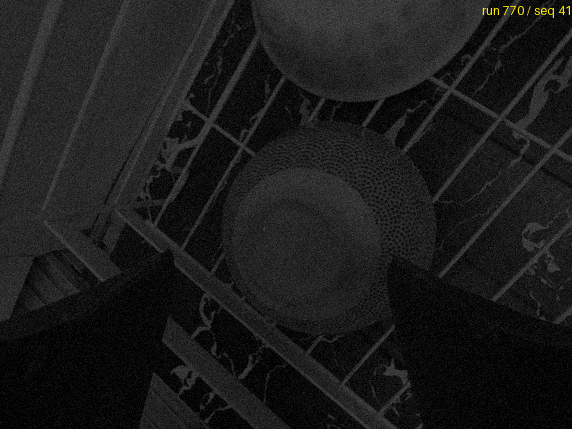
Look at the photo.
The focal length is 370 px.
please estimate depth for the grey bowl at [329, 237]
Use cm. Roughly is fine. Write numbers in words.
fifteen centimetres
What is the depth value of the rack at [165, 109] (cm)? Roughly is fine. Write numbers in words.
twenty-three centimetres
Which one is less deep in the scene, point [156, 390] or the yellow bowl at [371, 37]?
the yellow bowl at [371, 37]
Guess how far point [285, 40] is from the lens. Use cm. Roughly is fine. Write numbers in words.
seventeen centimetres
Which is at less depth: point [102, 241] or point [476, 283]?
point [476, 283]
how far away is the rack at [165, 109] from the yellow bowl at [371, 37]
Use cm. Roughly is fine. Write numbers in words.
fourteen centimetres
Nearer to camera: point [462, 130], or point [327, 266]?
point [327, 266]
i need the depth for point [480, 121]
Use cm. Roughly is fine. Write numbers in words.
twenty-one centimetres
